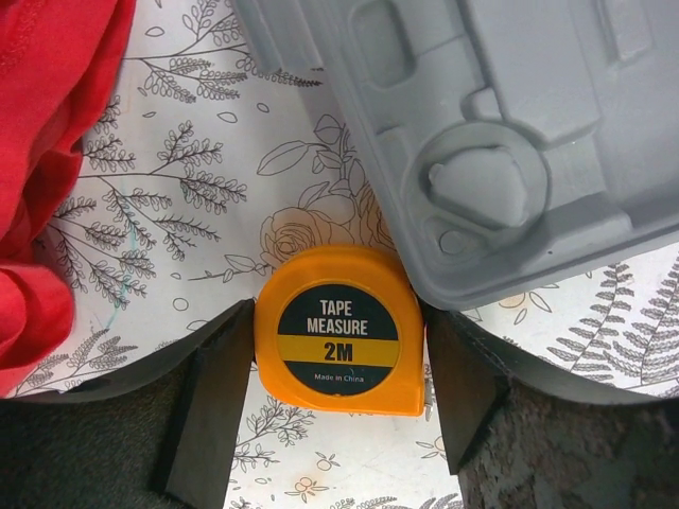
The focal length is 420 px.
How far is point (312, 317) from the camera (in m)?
0.14
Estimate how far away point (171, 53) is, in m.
0.14
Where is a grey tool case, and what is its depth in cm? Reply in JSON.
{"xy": [515, 122], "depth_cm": 11.6}
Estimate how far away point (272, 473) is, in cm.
18.0
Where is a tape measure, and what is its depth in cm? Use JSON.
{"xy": [341, 328], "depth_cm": 13.5}
